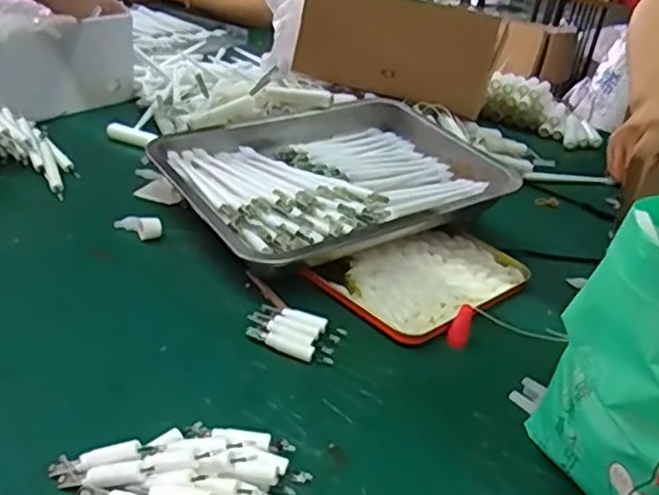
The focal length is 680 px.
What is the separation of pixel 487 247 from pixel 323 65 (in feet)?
1.254

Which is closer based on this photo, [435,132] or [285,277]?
[285,277]

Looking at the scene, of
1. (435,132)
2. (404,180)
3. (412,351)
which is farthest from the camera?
(435,132)

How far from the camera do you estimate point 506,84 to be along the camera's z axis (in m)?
1.125

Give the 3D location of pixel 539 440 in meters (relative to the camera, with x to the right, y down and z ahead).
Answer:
(0.154, 0.142, 0.502)

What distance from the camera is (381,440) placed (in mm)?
503

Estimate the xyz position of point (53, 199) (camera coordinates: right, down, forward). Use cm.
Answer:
(-30.1, -5.3, 74.6)

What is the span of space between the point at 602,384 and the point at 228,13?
1340mm

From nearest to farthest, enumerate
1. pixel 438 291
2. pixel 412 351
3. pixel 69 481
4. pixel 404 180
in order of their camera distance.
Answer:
pixel 69 481 → pixel 412 351 → pixel 438 291 → pixel 404 180

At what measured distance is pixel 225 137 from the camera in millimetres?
817

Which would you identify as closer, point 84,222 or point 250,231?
point 250,231

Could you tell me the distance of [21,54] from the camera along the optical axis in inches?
33.94

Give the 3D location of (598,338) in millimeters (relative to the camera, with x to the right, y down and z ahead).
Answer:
(160, 54, 407)

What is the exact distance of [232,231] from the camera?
25.55 inches

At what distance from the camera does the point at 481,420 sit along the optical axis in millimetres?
541

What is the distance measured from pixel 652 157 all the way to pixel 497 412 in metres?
0.290

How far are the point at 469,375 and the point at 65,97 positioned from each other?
2.238 ft

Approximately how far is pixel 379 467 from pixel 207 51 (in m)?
0.948

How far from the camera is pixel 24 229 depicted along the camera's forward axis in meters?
0.693

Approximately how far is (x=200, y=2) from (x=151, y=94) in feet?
1.877

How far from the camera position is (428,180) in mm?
810

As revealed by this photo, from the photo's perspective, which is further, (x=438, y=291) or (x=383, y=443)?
(x=438, y=291)

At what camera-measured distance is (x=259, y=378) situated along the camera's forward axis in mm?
548
